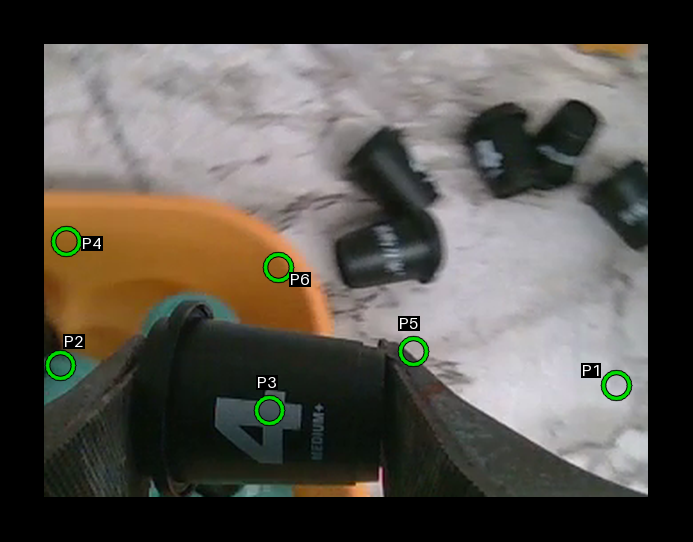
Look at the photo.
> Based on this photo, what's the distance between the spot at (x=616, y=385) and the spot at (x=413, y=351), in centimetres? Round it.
10 centimetres
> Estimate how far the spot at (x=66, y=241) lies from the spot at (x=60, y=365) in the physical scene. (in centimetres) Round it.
4 centimetres
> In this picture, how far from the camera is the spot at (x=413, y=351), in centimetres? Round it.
32 centimetres
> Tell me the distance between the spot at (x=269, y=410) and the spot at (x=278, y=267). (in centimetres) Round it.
12 centimetres
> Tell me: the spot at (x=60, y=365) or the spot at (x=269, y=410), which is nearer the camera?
The spot at (x=269, y=410)
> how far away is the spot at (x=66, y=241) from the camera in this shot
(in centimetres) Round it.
24 centimetres
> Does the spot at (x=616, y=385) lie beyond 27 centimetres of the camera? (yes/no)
Yes
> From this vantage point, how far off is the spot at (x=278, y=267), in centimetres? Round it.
25 centimetres
